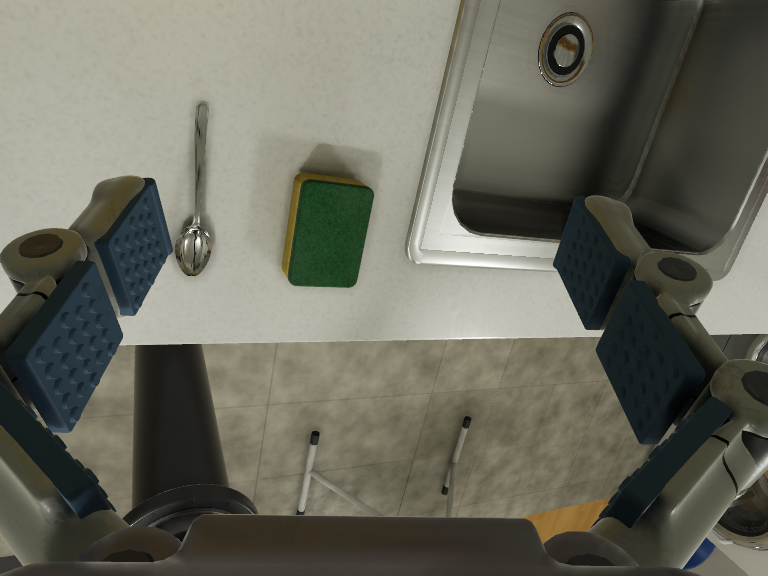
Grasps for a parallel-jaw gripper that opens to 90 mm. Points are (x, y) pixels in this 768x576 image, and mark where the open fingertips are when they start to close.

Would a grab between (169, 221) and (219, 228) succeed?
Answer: Yes

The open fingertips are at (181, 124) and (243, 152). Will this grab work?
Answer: No

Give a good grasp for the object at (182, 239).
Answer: [[178, 206], [212, 207]]

